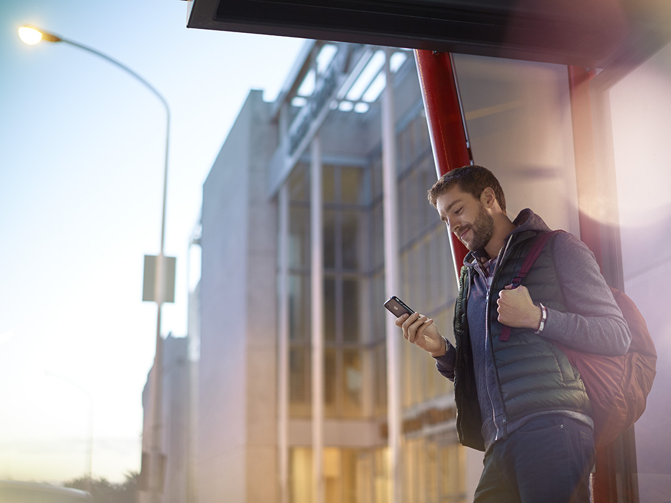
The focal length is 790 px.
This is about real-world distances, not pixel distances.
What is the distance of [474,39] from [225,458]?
86.0ft

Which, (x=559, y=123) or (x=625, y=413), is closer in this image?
(x=625, y=413)

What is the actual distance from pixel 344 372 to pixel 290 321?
254 cm

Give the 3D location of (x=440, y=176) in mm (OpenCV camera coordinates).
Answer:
(478, -341, 3587)

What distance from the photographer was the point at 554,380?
2507mm

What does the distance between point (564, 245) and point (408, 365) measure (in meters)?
21.2

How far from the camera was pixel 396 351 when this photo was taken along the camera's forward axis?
1696 centimetres

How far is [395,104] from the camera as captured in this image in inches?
997

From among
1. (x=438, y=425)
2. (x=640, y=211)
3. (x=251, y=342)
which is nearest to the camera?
(x=640, y=211)

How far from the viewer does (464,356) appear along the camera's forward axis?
2841mm

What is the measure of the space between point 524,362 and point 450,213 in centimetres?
60

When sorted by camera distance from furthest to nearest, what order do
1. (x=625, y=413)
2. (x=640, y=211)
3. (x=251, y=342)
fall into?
(x=251, y=342), (x=640, y=211), (x=625, y=413)

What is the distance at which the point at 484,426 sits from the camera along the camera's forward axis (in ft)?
8.88

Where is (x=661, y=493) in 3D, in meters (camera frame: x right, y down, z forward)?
(1.39, 1.03, 3.36)

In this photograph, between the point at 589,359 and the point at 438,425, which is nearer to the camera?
the point at 589,359

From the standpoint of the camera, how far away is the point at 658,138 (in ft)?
11.4

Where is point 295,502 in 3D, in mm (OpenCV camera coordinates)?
(-1321, 8309, 26107)

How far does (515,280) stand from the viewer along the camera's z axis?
8.59 ft

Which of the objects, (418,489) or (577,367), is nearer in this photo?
(577,367)

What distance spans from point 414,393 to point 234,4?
820 inches

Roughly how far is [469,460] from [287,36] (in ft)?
54.0

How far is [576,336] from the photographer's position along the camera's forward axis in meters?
2.48

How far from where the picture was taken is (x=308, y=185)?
1103 inches
